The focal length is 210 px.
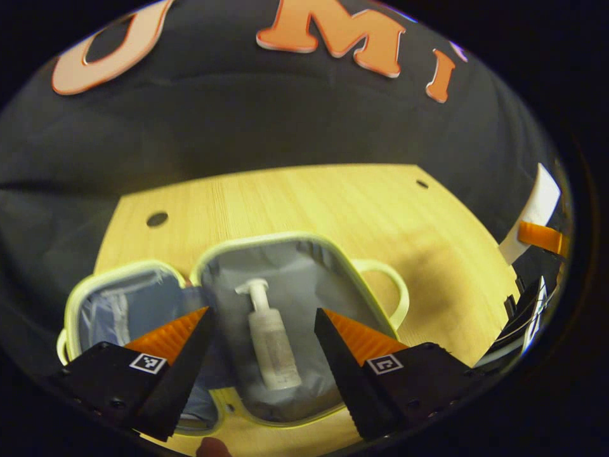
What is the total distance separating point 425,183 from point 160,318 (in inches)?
38.08

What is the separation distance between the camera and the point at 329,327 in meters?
0.124

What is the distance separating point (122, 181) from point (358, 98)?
0.673m

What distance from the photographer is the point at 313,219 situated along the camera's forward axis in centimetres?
47.2

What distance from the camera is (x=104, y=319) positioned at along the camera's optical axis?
166 millimetres

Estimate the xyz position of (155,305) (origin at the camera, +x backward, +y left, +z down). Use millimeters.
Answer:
(-217, 212, 131)

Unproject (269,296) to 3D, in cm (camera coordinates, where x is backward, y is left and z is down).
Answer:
(-30.0, 5.1, 12.1)

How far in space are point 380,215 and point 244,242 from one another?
379 millimetres

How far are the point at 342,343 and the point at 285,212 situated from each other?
1.306 feet

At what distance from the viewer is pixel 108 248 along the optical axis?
0.300 meters

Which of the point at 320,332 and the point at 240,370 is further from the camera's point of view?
the point at 240,370

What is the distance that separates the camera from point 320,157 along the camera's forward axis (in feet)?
1.939

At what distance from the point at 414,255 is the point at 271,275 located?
0.345 metres

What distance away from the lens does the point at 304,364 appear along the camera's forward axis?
22.1cm

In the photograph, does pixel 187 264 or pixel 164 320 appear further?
pixel 187 264

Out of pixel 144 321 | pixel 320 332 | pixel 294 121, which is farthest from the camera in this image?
pixel 294 121

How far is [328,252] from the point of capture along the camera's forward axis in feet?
1.056

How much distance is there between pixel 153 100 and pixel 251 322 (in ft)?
1.579

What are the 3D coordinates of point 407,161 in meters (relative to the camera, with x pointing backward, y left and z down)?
(-0.758, -0.460, -0.321)

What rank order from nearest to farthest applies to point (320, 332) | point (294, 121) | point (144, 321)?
point (320, 332), point (144, 321), point (294, 121)

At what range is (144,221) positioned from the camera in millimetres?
380

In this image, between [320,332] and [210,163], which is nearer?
[320,332]

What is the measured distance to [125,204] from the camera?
403 mm
